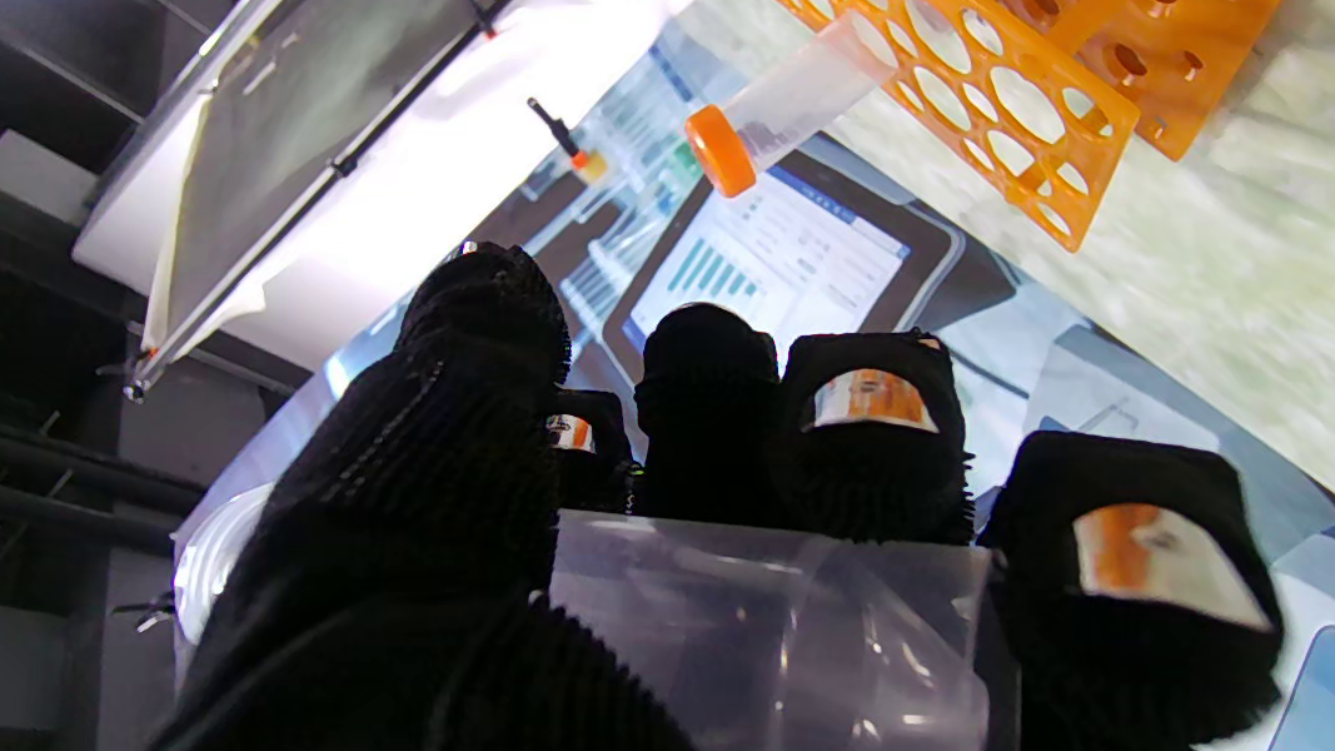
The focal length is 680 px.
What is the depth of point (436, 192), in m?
1.415
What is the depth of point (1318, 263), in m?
0.234
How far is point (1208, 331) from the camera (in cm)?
34.4
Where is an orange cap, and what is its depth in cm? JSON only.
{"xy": [711, 134], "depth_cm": 25.0}
